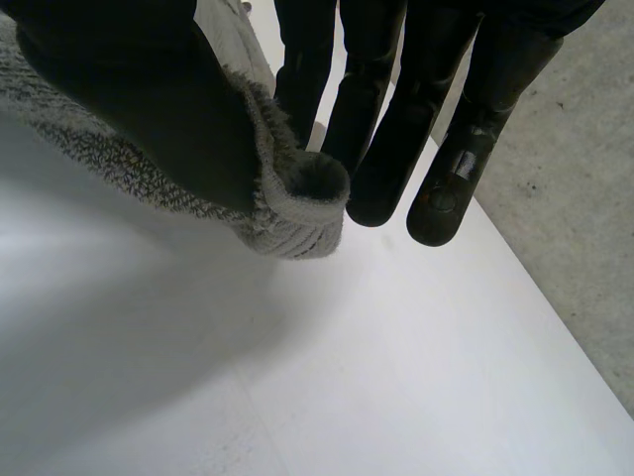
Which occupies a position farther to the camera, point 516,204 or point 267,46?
point 516,204

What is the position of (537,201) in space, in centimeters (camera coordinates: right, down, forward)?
(33.2, -4.9, 57.5)

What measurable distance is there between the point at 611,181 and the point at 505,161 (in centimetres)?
13.6

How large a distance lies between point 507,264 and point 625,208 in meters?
0.164

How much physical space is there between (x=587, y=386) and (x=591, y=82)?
402 mm

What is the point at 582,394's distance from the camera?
1.582ft

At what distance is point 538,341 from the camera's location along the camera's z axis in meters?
0.479

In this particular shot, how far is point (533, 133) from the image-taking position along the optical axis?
56.5 centimetres

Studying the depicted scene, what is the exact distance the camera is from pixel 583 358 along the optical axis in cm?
55.1

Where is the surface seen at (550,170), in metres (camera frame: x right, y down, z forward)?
(0.342, -0.093, 0.559)

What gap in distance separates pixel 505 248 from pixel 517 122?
187mm

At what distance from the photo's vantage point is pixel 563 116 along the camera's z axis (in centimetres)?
54.0

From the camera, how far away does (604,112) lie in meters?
0.512

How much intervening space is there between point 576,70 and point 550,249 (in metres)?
0.249

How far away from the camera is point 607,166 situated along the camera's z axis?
20.41 inches

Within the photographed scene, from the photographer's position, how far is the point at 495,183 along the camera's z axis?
60.6 centimetres

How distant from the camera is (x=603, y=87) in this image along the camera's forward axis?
50.9 centimetres

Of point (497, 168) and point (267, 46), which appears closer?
point (267, 46)

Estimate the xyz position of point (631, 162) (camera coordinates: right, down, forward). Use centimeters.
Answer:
(41.4, -9.5, 50.3)

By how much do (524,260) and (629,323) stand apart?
0.152 meters
